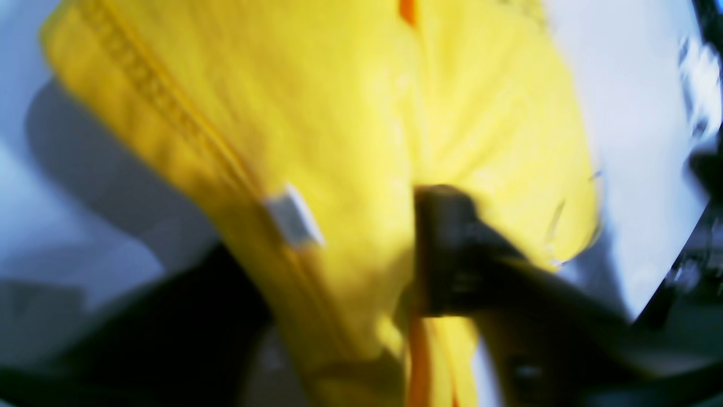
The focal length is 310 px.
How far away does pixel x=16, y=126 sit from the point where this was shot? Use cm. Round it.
6 cm

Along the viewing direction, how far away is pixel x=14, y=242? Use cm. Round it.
6 cm

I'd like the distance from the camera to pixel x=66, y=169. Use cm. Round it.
7 cm

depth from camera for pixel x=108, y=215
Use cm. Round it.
7 cm

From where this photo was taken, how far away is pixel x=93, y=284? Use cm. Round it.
7 cm

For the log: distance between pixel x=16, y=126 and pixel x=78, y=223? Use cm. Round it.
2 cm

